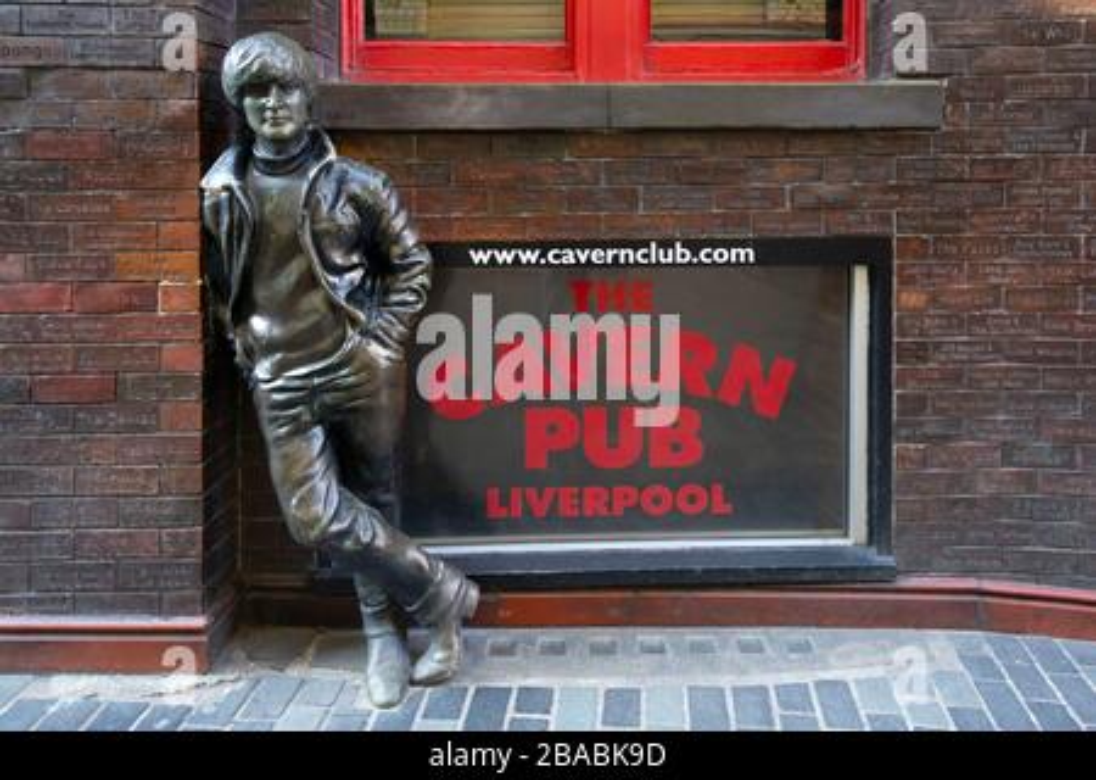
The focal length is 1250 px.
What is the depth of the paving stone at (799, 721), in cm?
409.0
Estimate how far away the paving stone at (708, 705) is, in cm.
420.9
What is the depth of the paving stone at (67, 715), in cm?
416.4
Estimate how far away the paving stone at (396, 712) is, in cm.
417.2
